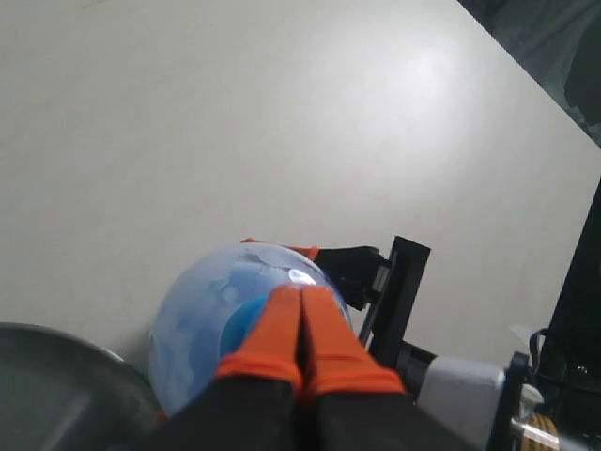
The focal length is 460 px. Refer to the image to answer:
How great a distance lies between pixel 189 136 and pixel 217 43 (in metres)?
0.097

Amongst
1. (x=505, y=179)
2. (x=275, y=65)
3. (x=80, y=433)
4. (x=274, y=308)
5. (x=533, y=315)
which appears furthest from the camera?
(x=505, y=179)

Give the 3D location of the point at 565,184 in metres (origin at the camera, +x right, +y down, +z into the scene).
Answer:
(0.322, -0.024, 0.563)

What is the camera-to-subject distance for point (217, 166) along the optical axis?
14.54 inches

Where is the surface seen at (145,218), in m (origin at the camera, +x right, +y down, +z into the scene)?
(-0.110, 0.010, 0.333)

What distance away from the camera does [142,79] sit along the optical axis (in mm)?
367

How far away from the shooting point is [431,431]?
64 millimetres

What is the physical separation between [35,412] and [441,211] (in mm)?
368

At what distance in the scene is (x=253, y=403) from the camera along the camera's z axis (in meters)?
0.069

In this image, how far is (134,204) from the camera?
0.333 m

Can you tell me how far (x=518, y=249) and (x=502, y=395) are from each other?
14.12 inches

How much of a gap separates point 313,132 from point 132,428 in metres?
0.269

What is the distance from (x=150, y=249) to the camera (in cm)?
32.7

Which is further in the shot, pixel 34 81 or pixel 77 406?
pixel 34 81

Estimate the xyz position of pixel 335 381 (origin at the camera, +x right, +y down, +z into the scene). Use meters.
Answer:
(0.006, 0.029, 0.077)

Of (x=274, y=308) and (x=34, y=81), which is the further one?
(x=34, y=81)

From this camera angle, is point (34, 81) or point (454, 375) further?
point (34, 81)

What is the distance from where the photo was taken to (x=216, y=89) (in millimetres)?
392

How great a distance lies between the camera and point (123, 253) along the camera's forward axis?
31.9 cm

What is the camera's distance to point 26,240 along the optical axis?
0.976 feet

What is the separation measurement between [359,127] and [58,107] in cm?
25.7

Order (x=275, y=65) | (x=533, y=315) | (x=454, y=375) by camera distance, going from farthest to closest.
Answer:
1. (x=533, y=315)
2. (x=275, y=65)
3. (x=454, y=375)

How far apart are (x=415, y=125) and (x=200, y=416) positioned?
0.453m
